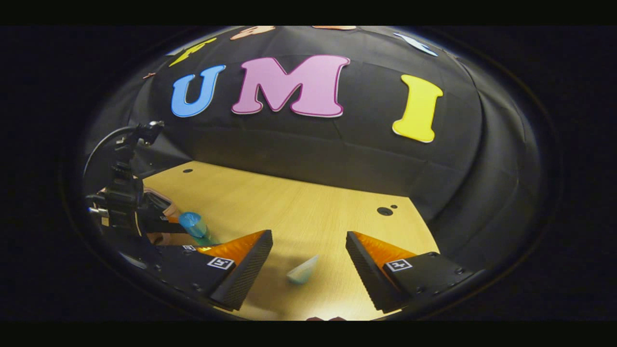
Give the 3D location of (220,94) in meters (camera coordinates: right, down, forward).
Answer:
(-0.355, -0.412, 0.366)

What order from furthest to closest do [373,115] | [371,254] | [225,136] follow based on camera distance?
[225,136] > [373,115] > [371,254]

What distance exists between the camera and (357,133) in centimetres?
43.1

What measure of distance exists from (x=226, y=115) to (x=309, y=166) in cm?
41.7

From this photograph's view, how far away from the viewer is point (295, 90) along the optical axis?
362mm

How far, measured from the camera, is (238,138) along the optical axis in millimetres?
504

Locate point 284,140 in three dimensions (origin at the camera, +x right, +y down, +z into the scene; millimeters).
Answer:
(-85, -177, 491)

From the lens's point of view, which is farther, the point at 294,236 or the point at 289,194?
the point at 289,194

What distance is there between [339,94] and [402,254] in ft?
1.538

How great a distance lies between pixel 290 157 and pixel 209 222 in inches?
14.90

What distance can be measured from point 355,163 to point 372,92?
305mm

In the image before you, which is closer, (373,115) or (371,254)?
(371,254)

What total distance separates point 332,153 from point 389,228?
33.5cm

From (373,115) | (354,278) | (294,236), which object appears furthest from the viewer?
(373,115)

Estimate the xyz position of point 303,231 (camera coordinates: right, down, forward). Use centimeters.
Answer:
(-1.1, 11.8, 31.7)

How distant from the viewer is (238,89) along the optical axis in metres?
0.361

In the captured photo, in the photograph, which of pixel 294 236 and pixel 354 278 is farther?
pixel 294 236

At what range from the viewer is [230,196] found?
1.333 ft

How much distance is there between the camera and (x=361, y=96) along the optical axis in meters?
0.346

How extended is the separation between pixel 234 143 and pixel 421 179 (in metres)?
0.813

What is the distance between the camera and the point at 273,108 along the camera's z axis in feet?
1.344

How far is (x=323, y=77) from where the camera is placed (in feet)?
1.056

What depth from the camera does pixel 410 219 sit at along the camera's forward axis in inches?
15.54
